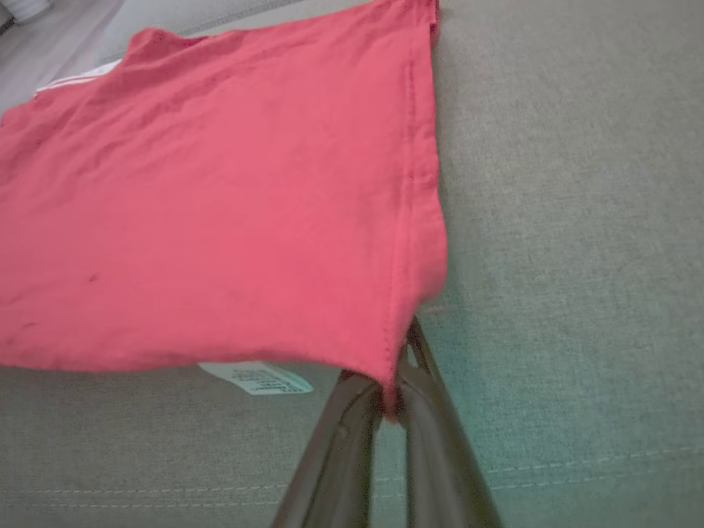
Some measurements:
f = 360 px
Find a white care label and give the pixel.
=> (257,377)
How far is the point at (85,312) away from the point at (166,386) in m? Roughly is fine.
=> 0.06 meters
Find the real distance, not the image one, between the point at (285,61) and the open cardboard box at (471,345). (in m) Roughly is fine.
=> open cardboard box not visible
In this picture, how far from the camera is the point at (263,116) in m? Roughly is fine.
=> 0.25 meters
